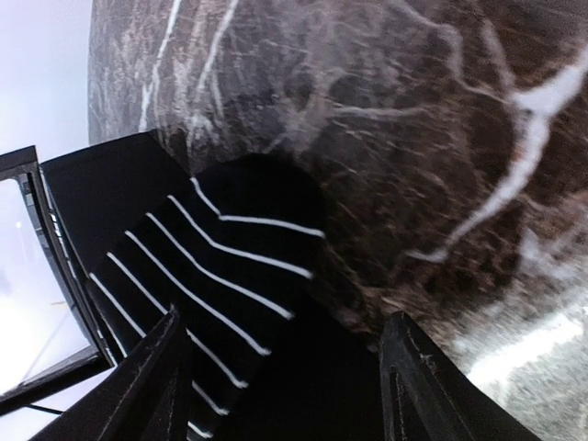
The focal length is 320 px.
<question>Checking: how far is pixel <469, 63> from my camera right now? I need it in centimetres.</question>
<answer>around 6 cm</answer>
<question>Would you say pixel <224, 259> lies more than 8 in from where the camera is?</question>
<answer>no</answer>
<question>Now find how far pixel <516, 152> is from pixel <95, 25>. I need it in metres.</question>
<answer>around 0.32 m</answer>
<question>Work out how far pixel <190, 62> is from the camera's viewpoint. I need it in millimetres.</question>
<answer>around 136 mm</answer>
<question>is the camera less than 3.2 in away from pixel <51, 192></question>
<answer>no</answer>
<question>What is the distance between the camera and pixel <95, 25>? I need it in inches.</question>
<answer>around 8 in</answer>
